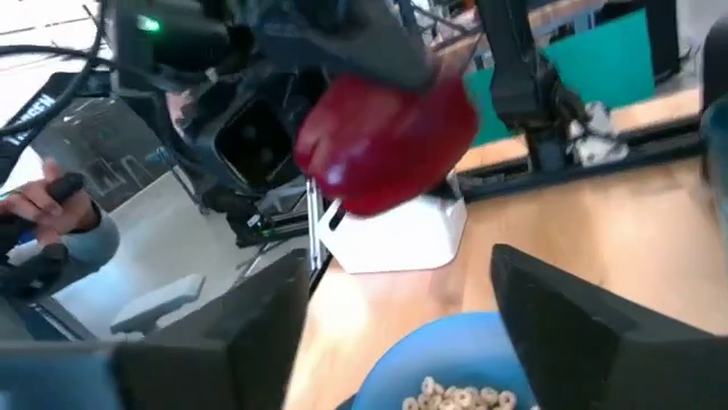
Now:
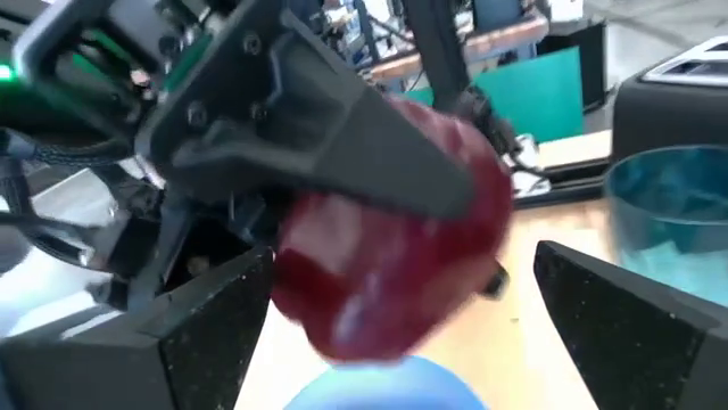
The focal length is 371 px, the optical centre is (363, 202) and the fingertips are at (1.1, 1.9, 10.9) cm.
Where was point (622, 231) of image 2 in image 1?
[719, 180]
